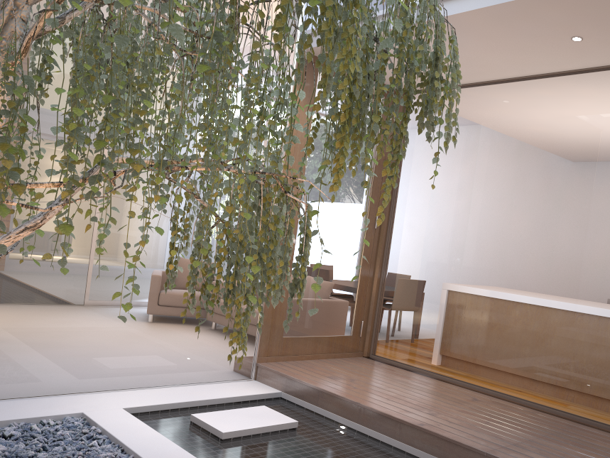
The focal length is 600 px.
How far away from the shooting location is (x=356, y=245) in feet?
17.6

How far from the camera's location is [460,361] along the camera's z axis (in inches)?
181

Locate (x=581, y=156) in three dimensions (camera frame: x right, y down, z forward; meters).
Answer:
(1.90, -0.53, 3.94)

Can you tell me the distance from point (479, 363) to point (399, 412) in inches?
43.4

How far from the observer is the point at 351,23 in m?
1.46

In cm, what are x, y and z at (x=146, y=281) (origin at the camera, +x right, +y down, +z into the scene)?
(-102, 36, 440)

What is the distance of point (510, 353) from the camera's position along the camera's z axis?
13.8ft

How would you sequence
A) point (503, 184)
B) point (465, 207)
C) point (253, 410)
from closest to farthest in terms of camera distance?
point (253, 410) → point (503, 184) → point (465, 207)

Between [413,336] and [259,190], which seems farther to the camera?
[413,336]

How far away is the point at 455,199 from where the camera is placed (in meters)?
4.88

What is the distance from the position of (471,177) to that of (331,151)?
313cm

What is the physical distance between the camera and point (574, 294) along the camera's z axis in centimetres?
384

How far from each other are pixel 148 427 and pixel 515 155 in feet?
10.0

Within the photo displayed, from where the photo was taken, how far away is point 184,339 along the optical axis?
4.56 m

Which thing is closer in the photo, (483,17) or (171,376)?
(483,17)

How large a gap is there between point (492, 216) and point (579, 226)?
2.59 ft

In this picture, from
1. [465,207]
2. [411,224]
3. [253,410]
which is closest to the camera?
[253,410]

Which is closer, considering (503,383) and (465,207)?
(503,383)

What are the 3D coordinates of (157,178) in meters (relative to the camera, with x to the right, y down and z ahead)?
(-0.31, -0.11, 1.46)

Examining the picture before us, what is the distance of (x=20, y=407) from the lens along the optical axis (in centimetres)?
386

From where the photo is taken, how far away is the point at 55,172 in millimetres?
2233

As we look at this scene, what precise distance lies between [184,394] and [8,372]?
3.25 feet

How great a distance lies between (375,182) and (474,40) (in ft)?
5.86
